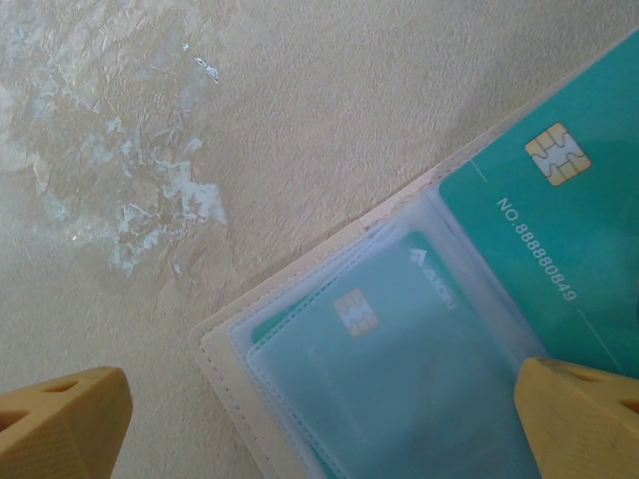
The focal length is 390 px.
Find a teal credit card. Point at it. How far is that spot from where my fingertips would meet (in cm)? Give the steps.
Where the fingertips would meet: pixel (318, 378), depth ≈ 9.4 cm
Teal credit card: pixel (393, 379), depth ≈ 9.8 cm
Ahead = object depth − fingertip depth = 9.8 − 9.4 = 0.4 cm
Right of the fingertips ≈ 1.9 cm
Down from the fingertips ≈ 0.2 cm
Total distance = √(ahead² + right² + down²) = √(0.4² + 1.9² + 0.2²) = 2.0 cm
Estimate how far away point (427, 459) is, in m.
0.094
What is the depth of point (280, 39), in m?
0.123
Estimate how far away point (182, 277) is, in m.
0.121
